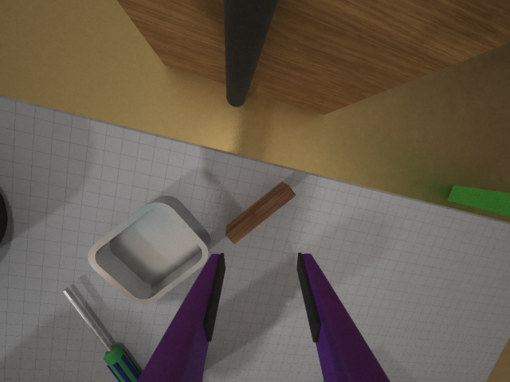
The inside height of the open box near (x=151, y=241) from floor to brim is 1.8 cm.
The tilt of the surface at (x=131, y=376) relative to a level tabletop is 53 deg.
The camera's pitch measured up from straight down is 14 deg.
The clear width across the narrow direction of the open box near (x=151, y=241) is 5.4 cm.
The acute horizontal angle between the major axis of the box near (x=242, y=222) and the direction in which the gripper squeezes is 37 deg.
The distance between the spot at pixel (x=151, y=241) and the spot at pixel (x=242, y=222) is 7.9 cm.
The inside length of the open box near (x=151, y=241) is 6.4 cm.
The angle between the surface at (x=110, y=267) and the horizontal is 90 deg.
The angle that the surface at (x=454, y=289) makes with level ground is 0 deg.
